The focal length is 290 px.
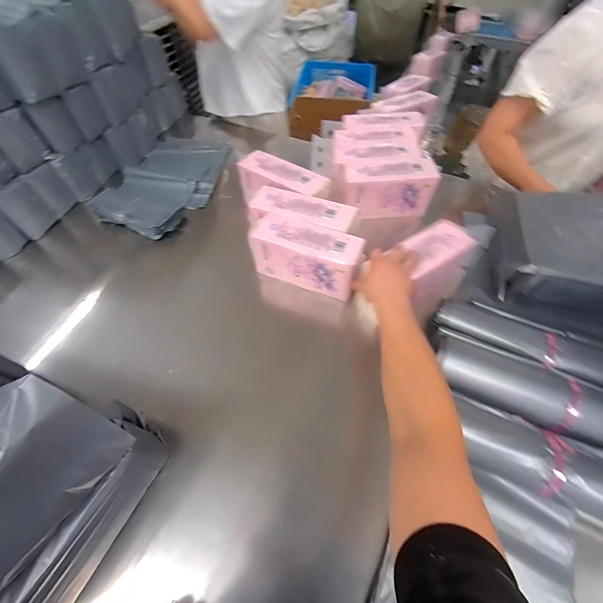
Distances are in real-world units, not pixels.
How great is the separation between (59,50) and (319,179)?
0.697 metres

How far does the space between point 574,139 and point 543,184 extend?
0.123m

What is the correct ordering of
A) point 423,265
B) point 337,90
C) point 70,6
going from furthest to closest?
point 337,90, point 70,6, point 423,265

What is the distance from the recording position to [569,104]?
0.744m

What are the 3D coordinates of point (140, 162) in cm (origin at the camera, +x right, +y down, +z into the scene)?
(-55.1, -47.7, 100.1)

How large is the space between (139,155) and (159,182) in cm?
20.4

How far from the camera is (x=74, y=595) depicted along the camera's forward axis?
402 millimetres

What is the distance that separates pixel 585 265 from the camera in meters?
0.876

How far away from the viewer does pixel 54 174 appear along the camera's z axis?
796 millimetres

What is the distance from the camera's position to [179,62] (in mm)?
1379

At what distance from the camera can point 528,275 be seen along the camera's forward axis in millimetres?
601

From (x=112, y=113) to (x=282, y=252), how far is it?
2.416ft

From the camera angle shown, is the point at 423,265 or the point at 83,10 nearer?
the point at 423,265

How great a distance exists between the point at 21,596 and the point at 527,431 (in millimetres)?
704

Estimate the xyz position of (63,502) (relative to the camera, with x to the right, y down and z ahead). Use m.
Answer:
(-0.269, 0.227, 0.330)

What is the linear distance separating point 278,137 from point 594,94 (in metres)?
0.933

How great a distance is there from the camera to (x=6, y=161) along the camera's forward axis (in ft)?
2.306

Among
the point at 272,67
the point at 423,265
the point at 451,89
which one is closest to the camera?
the point at 423,265

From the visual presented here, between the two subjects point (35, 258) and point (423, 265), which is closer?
point (423, 265)

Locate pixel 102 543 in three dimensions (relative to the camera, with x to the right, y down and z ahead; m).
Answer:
(-0.285, 0.346, 0.417)

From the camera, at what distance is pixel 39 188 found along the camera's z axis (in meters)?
0.786

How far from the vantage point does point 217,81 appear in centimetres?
102.5

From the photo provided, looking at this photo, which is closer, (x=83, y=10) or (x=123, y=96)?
(x=83, y=10)
